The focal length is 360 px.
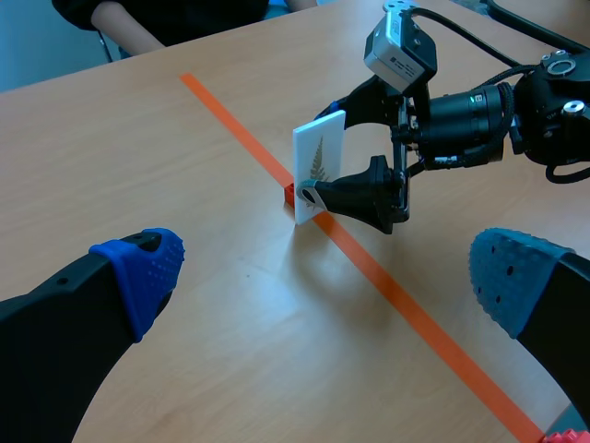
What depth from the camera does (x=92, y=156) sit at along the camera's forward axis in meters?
0.418

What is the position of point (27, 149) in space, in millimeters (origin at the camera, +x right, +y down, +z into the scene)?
(-318, -92, 421)

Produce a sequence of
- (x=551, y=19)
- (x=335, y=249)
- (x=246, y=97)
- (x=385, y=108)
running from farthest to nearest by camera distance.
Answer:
(x=551, y=19) > (x=246, y=97) > (x=335, y=249) > (x=385, y=108)

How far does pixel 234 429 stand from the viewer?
10.30 inches

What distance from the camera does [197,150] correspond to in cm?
42.9

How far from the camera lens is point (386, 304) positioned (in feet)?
1.058

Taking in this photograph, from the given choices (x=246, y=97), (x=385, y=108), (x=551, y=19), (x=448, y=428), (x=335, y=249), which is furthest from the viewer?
(x=551, y=19)

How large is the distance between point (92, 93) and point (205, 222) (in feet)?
0.923

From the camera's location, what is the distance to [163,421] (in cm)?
26.3

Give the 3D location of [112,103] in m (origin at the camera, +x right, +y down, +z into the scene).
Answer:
(-0.245, -0.165, 0.475)

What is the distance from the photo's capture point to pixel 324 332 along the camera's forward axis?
305 mm

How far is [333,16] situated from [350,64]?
0.512ft

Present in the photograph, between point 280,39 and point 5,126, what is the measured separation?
0.405 metres

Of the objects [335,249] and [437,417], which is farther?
[335,249]

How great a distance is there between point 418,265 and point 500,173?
6.86 inches

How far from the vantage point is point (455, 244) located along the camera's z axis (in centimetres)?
36.2

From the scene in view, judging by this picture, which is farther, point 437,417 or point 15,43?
point 15,43

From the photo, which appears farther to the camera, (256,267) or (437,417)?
(256,267)

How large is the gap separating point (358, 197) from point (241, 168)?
0.183 meters

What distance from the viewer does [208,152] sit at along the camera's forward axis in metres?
0.427

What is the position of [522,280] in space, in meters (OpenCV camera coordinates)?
(0.054, 0.012, 0.087)

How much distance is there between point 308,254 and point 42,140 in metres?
0.352

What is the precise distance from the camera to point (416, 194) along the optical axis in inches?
15.69
